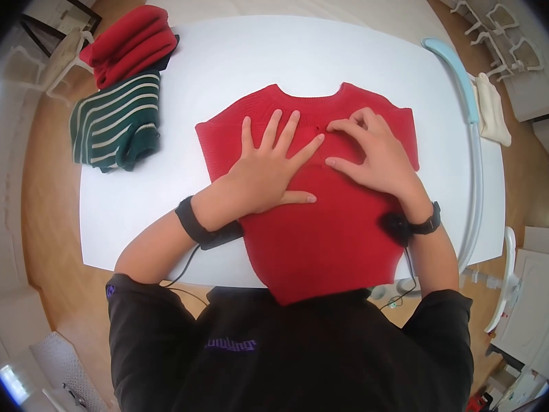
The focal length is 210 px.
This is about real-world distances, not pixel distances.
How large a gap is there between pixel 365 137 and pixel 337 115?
8.0cm

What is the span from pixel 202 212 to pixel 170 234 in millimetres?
86

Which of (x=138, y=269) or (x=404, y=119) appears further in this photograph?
(x=404, y=119)

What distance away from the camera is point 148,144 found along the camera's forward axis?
30.7 centimetres

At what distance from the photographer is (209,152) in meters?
0.314

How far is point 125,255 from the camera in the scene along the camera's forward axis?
28.1 cm

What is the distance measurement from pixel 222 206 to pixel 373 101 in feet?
1.085

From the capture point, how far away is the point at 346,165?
31.4 cm

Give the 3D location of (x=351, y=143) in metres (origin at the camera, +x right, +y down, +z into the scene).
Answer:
(0.131, -0.107, 0.333)

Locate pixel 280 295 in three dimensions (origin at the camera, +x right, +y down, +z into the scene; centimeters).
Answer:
(1.0, 15.0, 33.3)

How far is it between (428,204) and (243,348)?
1.097ft

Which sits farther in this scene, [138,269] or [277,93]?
[277,93]

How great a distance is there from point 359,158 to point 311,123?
101 mm

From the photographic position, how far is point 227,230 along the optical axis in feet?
0.973

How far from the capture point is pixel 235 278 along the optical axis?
67.4 centimetres

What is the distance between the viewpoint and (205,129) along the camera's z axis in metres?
0.319

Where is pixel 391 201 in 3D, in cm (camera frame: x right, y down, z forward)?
(21.4, -1.0, 34.4)

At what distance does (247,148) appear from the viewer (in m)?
0.322

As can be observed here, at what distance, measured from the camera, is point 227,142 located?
1.050 feet

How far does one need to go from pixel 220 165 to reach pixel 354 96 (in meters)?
0.274
